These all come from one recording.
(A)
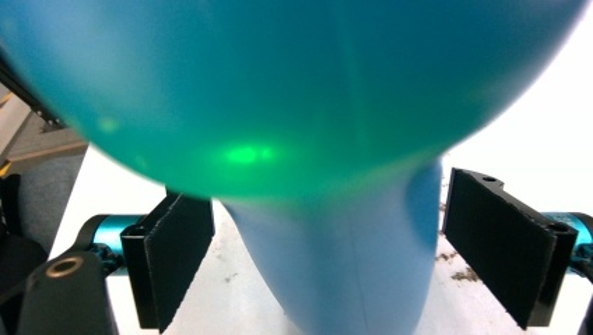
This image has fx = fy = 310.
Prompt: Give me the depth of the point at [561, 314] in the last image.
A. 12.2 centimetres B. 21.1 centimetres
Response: A

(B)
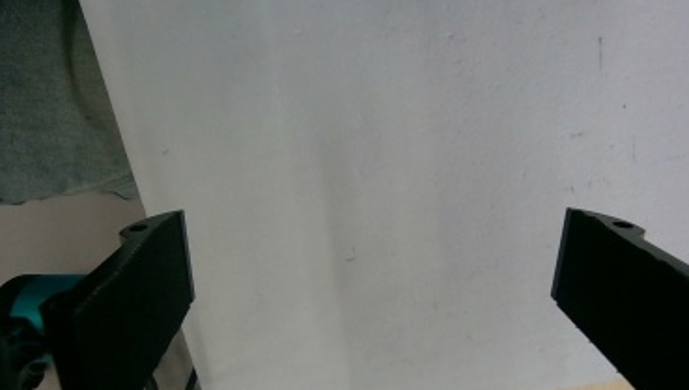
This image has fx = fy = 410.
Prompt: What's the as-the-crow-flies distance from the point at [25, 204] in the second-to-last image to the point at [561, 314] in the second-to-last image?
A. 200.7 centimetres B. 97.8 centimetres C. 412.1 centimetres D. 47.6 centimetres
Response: D

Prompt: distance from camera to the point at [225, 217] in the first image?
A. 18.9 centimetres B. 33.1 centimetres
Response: A

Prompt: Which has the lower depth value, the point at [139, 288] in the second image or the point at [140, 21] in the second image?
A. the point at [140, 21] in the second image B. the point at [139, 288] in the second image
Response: B

